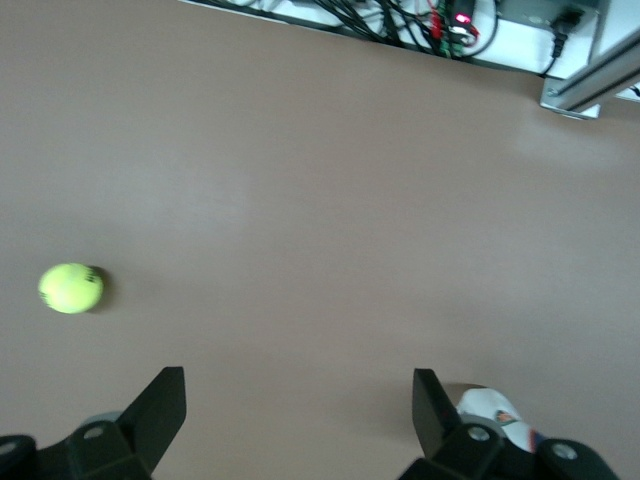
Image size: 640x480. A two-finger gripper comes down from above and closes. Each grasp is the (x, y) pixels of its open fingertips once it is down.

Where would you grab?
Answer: [[71, 256], [81, 318]]

